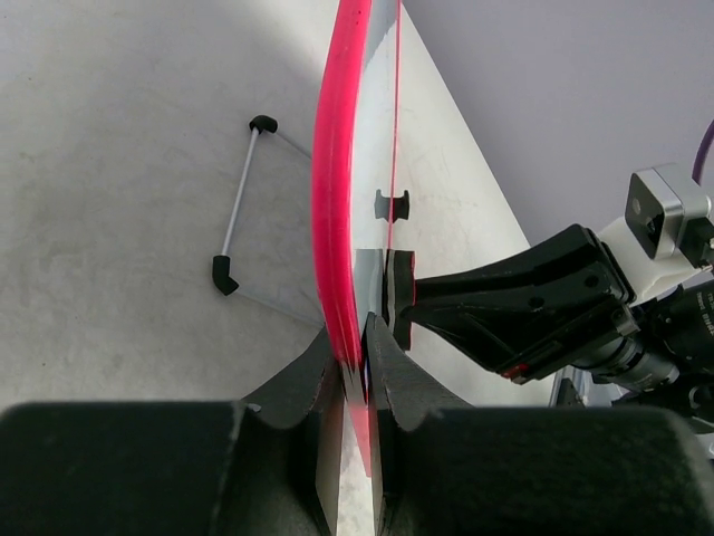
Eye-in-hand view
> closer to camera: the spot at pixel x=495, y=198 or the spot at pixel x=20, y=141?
spot at pixel x=20, y=141
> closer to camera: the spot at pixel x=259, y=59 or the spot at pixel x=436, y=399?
spot at pixel x=436, y=399
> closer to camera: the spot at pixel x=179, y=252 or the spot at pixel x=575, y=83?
spot at pixel x=179, y=252
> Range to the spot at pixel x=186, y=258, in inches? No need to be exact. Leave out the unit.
11
